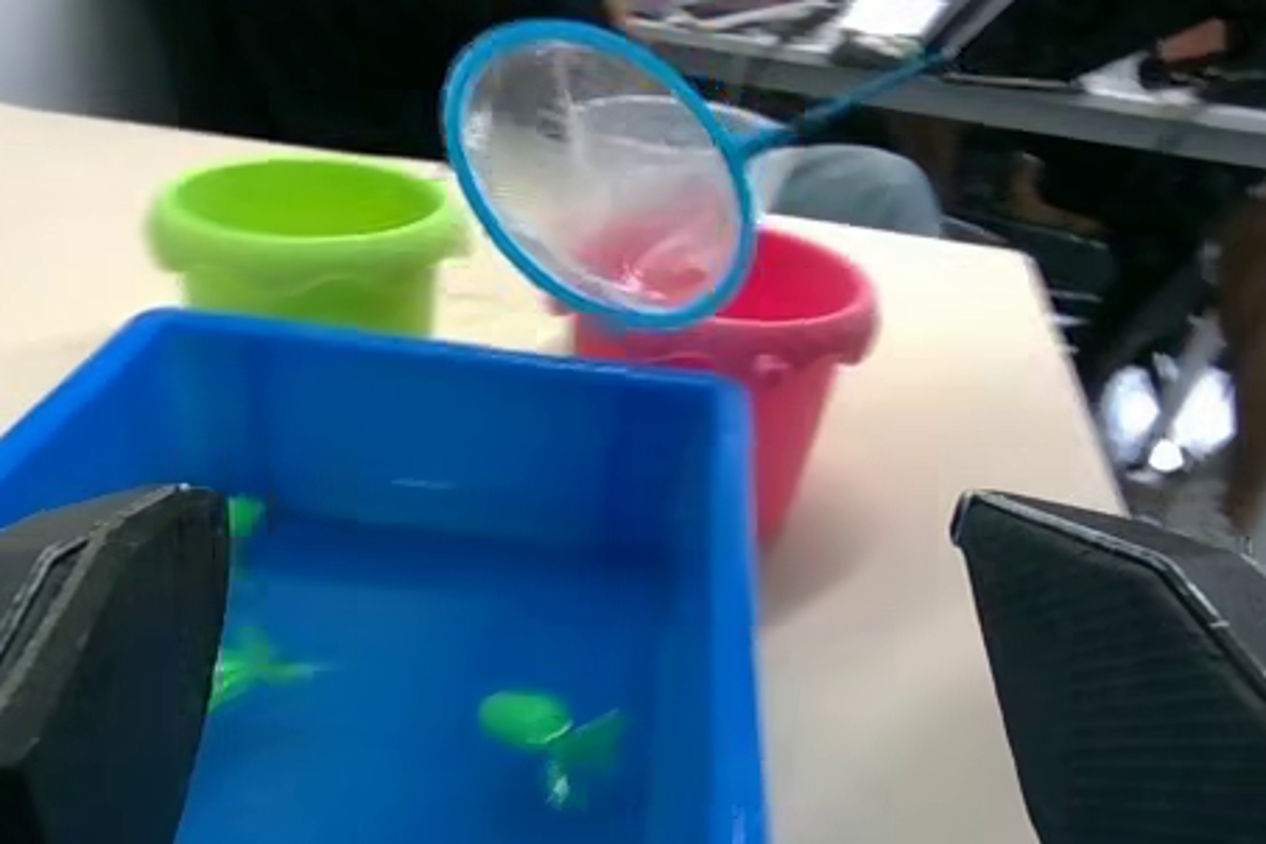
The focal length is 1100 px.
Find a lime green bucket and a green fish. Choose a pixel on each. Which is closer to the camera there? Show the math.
Lime green bucket: pixel (317, 211), depth ≈ 44.9 cm
Green fish: pixel (532, 722), depth ≈ 28.1 cm
Compare the depths: 28.1 < 44.9
Answer: green fish
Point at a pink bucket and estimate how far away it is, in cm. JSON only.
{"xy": [781, 345], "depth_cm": 32.6}
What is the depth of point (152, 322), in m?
0.334
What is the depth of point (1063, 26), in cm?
27.8
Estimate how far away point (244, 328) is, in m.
0.337
